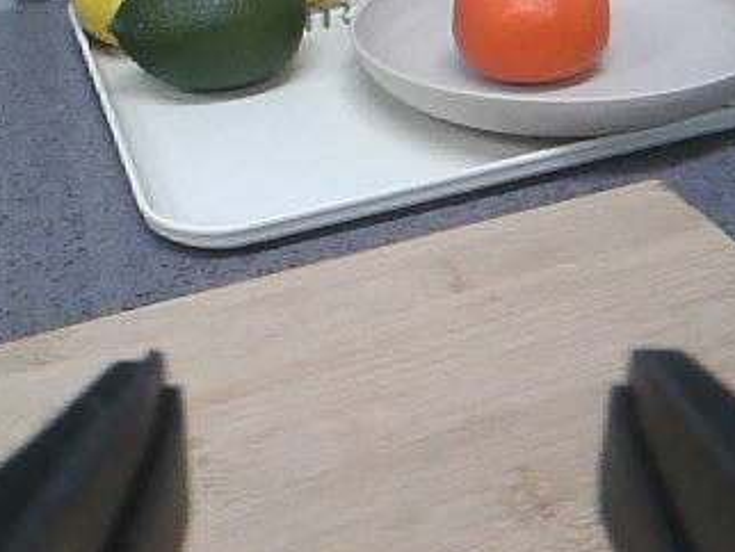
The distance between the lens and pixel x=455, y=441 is thirty-two centimetres.
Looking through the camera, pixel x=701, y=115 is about forty-six centimetres away.
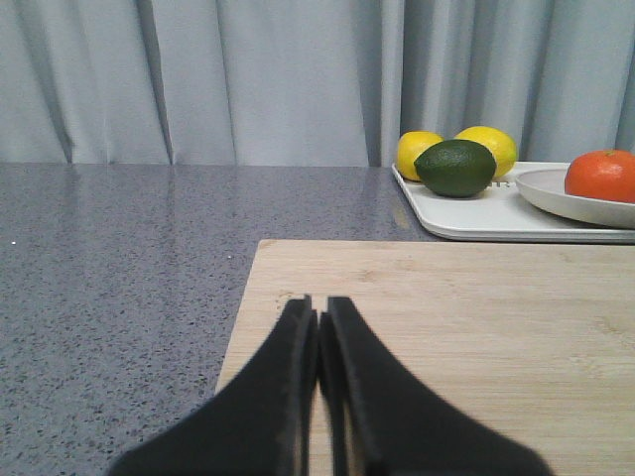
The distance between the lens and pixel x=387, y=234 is forty-four centimetres.
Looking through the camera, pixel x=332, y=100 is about sixty-four centimetres away.
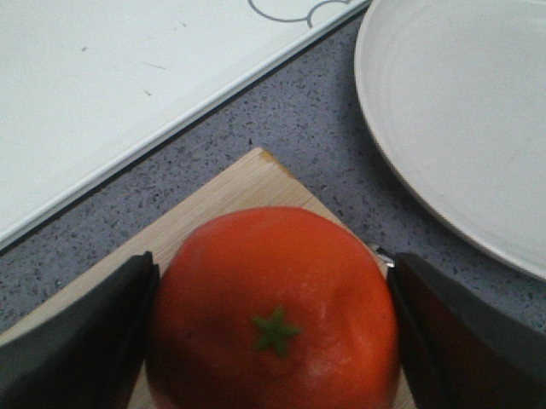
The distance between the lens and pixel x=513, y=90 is twenty-one centimetres.
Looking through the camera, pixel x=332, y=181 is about nineteen centimetres away.
